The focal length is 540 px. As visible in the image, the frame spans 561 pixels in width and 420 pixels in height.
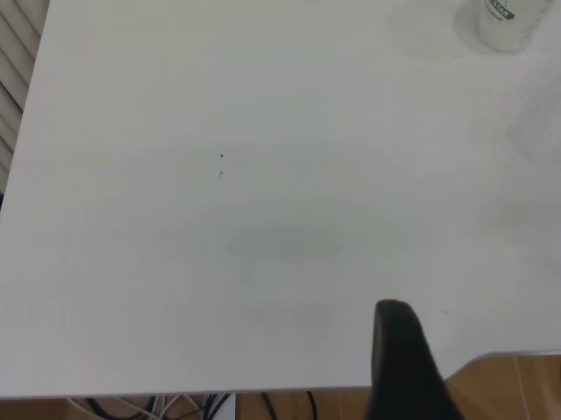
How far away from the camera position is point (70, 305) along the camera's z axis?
0.503 metres

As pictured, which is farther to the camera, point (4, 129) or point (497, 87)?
point (4, 129)

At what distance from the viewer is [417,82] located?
1.942 feet

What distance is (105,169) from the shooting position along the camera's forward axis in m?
0.566

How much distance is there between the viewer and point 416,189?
535 millimetres

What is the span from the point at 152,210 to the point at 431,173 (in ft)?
0.928

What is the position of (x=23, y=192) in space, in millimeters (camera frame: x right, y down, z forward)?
(-271, -25, 559)

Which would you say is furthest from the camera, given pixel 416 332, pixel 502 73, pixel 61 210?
pixel 502 73

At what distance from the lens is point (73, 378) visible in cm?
47.5

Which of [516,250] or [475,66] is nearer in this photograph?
[516,250]

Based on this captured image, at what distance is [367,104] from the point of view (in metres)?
0.583

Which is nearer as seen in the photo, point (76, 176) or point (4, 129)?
point (76, 176)

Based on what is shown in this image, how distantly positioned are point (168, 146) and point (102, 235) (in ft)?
0.385

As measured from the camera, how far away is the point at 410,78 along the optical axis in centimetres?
59.5

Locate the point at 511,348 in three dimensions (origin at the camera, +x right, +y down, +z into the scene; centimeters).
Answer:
(19.2, 11.3, 46.3)

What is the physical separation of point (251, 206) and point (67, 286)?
19.0cm

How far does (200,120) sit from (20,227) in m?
0.212

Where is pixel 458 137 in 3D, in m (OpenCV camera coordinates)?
(0.177, -0.082, 0.558)

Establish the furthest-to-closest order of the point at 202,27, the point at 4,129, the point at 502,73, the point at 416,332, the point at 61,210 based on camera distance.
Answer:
the point at 4,129
the point at 202,27
the point at 502,73
the point at 61,210
the point at 416,332

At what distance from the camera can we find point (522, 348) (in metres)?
0.462

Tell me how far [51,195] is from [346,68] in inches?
13.58

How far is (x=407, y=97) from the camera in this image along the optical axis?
22.99 inches

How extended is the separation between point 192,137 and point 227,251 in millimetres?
140
